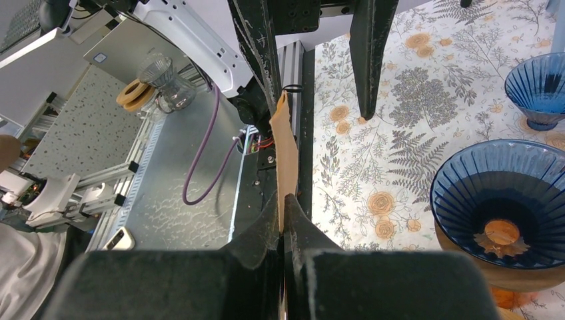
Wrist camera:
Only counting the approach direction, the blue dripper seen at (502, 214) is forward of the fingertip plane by 0.044 m.
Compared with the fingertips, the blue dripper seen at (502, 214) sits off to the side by 0.191 m to the right.
